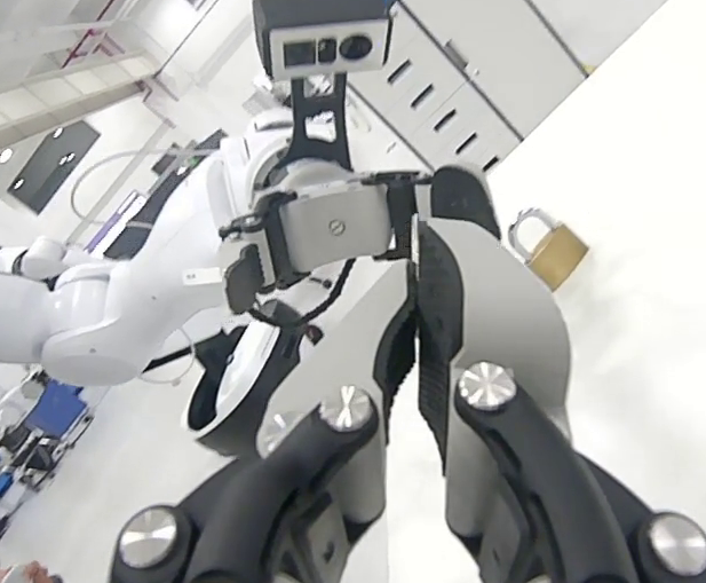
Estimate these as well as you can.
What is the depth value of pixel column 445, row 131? 218.6 cm
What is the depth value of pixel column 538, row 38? 207.7 cm
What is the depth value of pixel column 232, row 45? 649.4 cm
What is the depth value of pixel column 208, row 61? 663.9 cm
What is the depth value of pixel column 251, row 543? 7.9 cm
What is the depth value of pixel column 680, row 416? 27.5 cm
